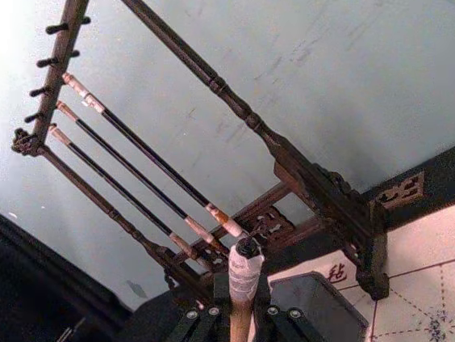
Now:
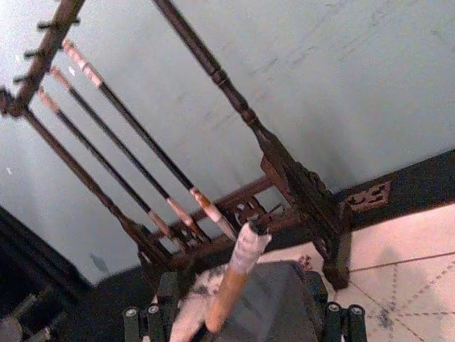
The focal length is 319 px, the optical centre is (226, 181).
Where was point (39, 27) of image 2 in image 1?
[40, 65]
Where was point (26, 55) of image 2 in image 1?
[32, 94]
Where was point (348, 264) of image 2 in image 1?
[387, 270]
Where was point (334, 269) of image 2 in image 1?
[368, 277]
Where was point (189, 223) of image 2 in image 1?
[210, 241]
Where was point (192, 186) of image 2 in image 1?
[207, 202]
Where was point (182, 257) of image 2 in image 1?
[210, 277]
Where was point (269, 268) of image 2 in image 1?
[296, 282]
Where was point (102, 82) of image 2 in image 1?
[105, 109]
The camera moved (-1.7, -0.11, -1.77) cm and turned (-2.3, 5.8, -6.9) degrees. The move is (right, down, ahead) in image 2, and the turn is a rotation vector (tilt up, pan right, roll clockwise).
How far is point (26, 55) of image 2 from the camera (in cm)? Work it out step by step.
Same point in image 1: (32, 94)
Lens distortion: small
With the camera's turn undone = (32, 94) rotated by (2.3, -5.8, 6.9) degrees = (-4, 47)
Disparity in x = -4 - 26 = -30 px
Pixels from centre = -4 - 226 = -230 px
Depth = (focal length * move right - pixels from centre * move ahead) / disparity = (319 * (-1.7) - (-230) * (-1.77)) / (-30) = (-542.3 - 407.1) / (-30) = -949.4 / (-30) = 31.6 cm
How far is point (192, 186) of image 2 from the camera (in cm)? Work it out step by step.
Same point in image 1: (207, 202)
Lens distortion: small
With the camera's turn undone = (207, 202) rotated by (2.3, -5.8, 6.9) degrees = (173, 185)
Disparity in x = 173 - 192 = -19 px
Pixels from centre = 173 - 226 = -53 px
Depth = (focal length * move right - pixels from centre * move ahead) / disparity = (319 * (-1.7) - (-53) * (-1.77)) / (-19) = (-542.3 - 93.81) / (-19) = -636.11 / (-19) = 33.5 cm
